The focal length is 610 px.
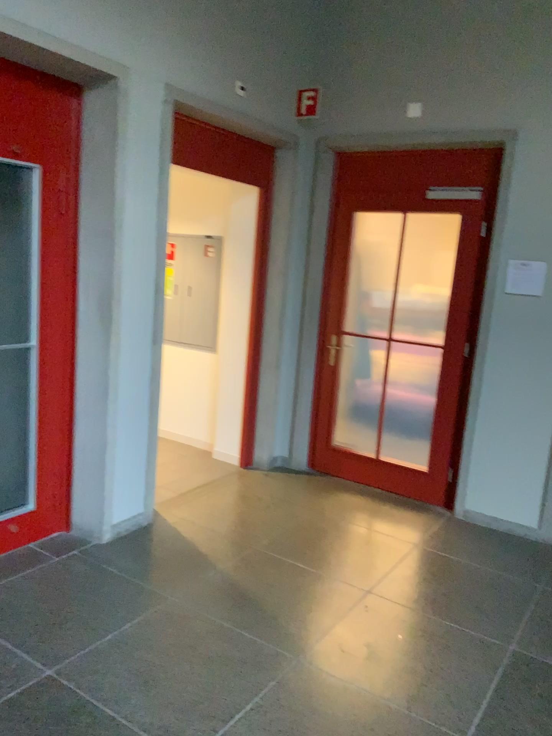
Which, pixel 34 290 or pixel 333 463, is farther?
pixel 333 463

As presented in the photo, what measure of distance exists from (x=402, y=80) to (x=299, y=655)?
3485 millimetres

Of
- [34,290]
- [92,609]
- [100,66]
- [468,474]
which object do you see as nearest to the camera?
[92,609]

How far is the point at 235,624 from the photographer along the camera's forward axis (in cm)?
267

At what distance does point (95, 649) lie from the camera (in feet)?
7.95

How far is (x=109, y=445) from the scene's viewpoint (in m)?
3.30

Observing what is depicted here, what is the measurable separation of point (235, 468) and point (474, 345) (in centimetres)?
196

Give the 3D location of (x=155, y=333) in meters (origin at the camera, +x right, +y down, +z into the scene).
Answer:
(-0.68, -0.15, 3.50)

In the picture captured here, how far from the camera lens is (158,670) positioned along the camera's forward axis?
2334mm

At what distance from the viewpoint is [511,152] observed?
12.1ft

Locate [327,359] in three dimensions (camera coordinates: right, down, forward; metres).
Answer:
(0.40, 0.00, 4.61)

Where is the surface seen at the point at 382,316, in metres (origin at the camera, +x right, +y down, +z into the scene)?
(0.76, -0.31, 4.34)

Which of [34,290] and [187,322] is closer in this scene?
[34,290]

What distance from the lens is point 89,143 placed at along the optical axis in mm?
3027

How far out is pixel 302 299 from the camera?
4.62 metres

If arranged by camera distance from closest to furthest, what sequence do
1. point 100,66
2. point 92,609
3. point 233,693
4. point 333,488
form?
point 233,693 → point 92,609 → point 100,66 → point 333,488

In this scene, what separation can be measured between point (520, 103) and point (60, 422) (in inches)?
127

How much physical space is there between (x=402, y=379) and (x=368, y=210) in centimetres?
122

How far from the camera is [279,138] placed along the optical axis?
428 cm

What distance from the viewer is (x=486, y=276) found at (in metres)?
3.86

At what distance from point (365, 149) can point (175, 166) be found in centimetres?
137

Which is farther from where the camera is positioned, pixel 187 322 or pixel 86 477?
pixel 187 322

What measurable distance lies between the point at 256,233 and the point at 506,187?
1.70 m
